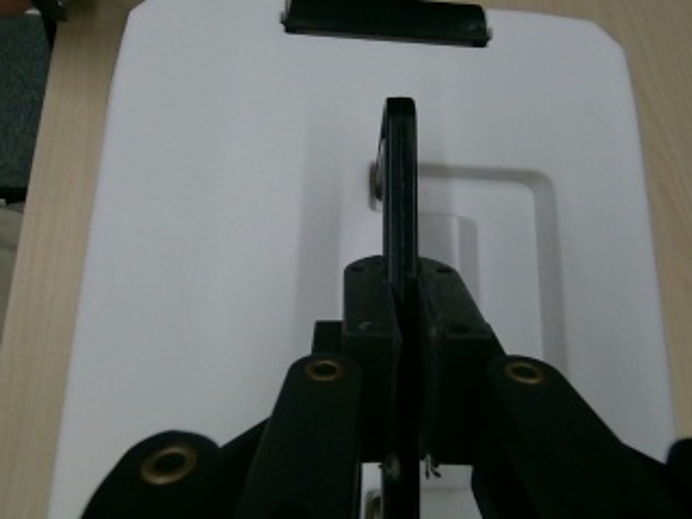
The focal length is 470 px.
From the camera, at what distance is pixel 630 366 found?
0.493ft

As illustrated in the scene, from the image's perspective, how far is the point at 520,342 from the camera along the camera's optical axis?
0.521ft

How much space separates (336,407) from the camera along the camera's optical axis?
0.062 m

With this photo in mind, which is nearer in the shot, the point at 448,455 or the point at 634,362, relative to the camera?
the point at 448,455

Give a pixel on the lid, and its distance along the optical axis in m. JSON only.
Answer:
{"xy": [217, 217], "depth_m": 0.137}

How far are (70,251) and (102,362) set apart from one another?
24.5 cm

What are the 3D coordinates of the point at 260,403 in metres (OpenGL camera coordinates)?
(-0.021, -0.036, -0.118)

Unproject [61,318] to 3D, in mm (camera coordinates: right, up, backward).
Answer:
(-190, -40, -314)

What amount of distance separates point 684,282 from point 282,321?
1.189ft

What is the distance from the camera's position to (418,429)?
0.081m

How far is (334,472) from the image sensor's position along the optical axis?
5.1cm

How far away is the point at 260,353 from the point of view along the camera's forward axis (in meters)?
0.122

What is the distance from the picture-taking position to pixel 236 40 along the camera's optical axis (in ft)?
0.519

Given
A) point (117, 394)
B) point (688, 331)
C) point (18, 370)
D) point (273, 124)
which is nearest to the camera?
point (117, 394)

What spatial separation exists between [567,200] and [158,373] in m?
0.140

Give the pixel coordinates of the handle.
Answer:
(386, 20)

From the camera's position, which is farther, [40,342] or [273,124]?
[40,342]

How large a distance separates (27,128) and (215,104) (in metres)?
1.172

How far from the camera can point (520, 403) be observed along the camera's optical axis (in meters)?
0.063
